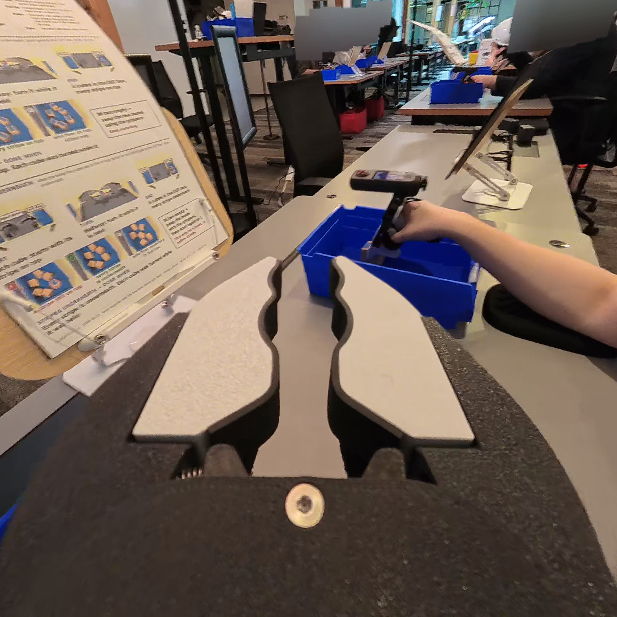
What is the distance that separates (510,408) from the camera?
7.2 cm

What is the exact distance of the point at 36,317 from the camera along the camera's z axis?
32.3cm

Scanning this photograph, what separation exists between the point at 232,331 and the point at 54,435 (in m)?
0.484

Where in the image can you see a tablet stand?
(493, 180)

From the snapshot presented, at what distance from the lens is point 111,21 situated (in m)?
2.174

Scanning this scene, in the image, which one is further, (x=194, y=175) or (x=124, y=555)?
(x=194, y=175)

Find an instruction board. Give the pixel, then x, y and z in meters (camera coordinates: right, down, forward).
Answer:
(50, 146), at (-0.276, -0.177, 0.327)

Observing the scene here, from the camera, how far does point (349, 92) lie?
4399 mm

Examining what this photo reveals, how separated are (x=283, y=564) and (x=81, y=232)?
0.410 m

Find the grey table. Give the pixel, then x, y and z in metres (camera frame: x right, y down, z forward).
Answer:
(547, 416), at (0.295, 0.127, 0.411)

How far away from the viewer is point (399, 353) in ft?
0.276

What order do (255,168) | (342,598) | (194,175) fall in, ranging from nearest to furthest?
1. (342,598)
2. (194,175)
3. (255,168)

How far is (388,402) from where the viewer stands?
72 mm

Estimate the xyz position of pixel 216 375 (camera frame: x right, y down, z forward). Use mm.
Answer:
(-22, 14, 77)

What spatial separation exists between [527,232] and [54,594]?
0.951m

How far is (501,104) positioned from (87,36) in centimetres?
81.5

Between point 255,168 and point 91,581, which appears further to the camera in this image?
point 255,168

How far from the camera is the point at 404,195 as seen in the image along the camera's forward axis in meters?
0.529

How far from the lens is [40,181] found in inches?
12.58

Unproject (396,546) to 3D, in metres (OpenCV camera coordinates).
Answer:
(0.013, 0.033, 0.049)

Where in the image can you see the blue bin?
(402,287)
